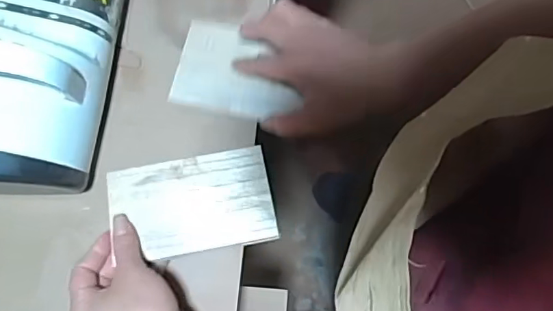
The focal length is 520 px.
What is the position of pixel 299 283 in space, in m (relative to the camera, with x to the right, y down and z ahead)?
(0.062, 0.344, 1.409)

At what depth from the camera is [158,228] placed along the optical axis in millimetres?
512

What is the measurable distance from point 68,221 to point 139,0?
0.254 m

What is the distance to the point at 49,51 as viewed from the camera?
0.464m

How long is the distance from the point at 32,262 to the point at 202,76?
25.9cm

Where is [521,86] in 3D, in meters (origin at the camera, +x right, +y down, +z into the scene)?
(0.146, -0.041, 0.312)

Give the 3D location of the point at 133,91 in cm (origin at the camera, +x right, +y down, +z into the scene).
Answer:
(-15.2, -6.8, 55.8)

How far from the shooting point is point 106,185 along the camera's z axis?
534 millimetres

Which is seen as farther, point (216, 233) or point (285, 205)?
point (285, 205)

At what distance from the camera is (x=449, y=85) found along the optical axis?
48.4 centimetres

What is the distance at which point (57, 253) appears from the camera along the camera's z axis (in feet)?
1.752

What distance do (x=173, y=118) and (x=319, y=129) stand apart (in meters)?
0.153

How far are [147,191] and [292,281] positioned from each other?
94.6cm

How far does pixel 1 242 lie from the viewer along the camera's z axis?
1.754 feet

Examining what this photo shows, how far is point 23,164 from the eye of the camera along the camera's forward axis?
44.3cm

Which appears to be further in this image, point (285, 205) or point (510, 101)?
point (285, 205)

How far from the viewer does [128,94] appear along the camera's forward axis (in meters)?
0.557

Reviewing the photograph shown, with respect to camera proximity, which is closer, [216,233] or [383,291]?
[383,291]

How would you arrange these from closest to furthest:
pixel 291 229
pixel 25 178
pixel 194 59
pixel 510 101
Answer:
1. pixel 510 101
2. pixel 25 178
3. pixel 194 59
4. pixel 291 229

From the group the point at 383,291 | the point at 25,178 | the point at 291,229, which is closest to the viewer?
the point at 383,291

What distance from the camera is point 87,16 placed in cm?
49.9

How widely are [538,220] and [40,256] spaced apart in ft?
1.549

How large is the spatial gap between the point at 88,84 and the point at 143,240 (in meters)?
0.156
